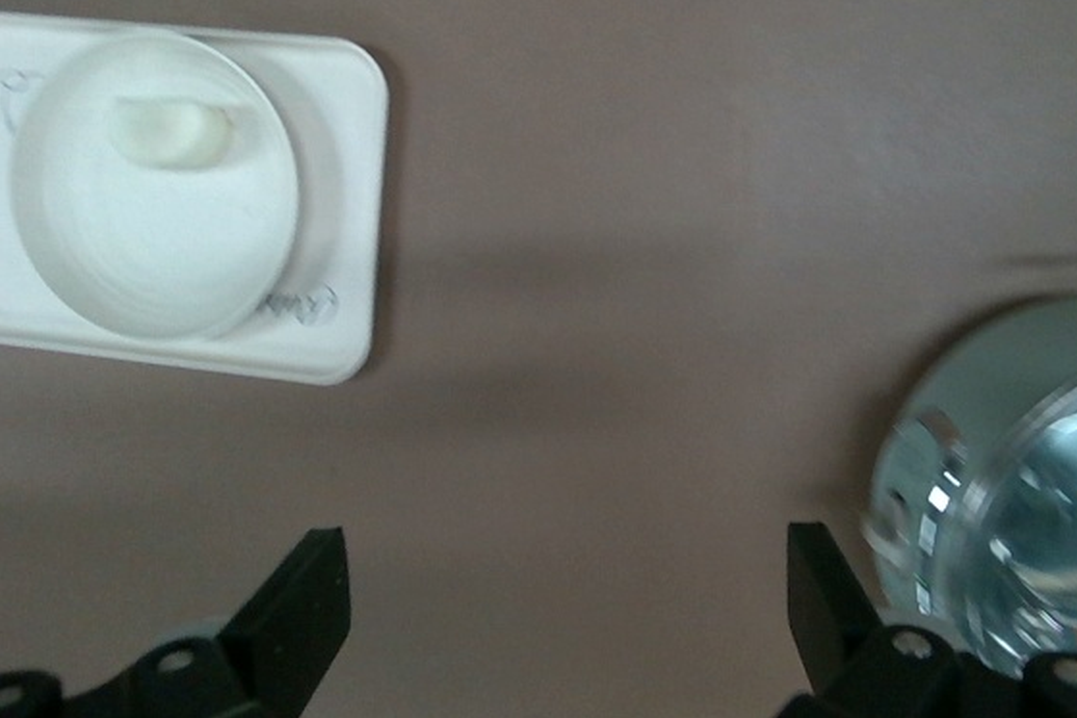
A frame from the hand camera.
[request] Width of the bun at (170, 129) please. (in centimeters) Tell me briefly.
[reply] Best guess: 4.4 cm.
